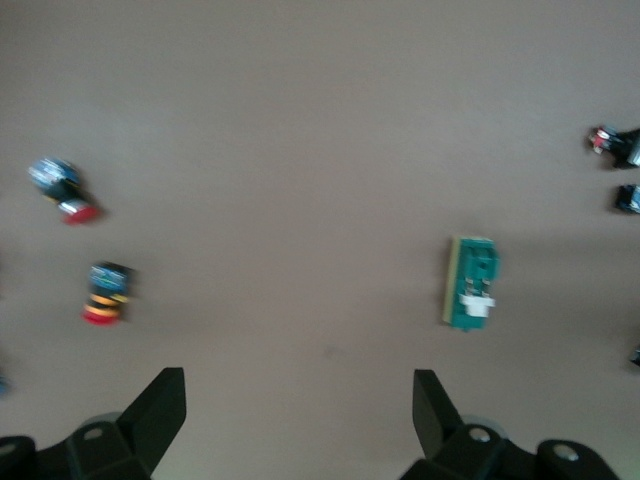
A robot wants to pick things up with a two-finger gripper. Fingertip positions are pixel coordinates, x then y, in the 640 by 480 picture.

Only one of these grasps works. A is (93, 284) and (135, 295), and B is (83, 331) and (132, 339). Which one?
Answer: A

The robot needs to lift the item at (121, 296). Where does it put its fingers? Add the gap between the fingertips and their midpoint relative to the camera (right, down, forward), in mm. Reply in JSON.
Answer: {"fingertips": [[90, 289], [135, 296]], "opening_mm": 58, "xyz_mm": [-273, 64, 502]}

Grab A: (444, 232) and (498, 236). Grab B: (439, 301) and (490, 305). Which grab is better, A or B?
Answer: B

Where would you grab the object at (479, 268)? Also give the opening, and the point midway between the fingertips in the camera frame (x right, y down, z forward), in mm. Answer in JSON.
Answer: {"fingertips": [[437, 279], [500, 273]], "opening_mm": 87, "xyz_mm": [195, 43, 518]}

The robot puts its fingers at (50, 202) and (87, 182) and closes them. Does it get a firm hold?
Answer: Yes

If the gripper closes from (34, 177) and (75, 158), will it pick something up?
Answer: Yes

